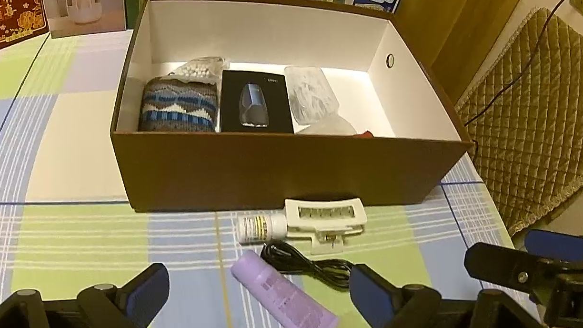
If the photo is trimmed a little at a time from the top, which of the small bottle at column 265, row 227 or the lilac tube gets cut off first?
the small bottle
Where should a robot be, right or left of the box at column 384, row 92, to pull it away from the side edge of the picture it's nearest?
left
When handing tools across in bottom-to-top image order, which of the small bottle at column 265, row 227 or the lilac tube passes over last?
the small bottle
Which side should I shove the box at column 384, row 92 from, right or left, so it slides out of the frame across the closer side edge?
left
